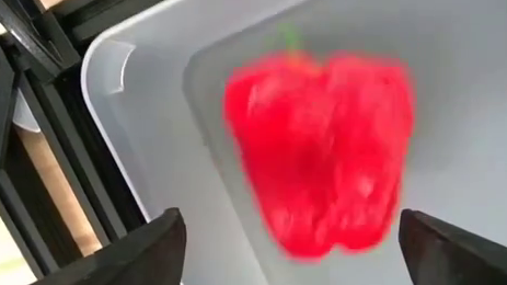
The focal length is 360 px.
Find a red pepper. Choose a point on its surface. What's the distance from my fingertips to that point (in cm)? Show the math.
Where the fingertips would meet: at (295, 224), depth ≈ 11.0 cm
Red pepper: at (319, 116), depth ≈ 11.3 cm
Ahead = object depth − fingertip depth = 11.3 − 11.0 = 0.3 cm
Right of the fingertips ≈ 0.8 cm
Down from the fingertips ≈ -3.4 cm
Distance = √(ahead² + right² + down²) = √(0.3² + 0.8² + (-3.4)²) = 3.5 cm
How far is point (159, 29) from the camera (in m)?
0.133
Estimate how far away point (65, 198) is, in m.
0.221
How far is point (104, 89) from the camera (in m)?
0.134
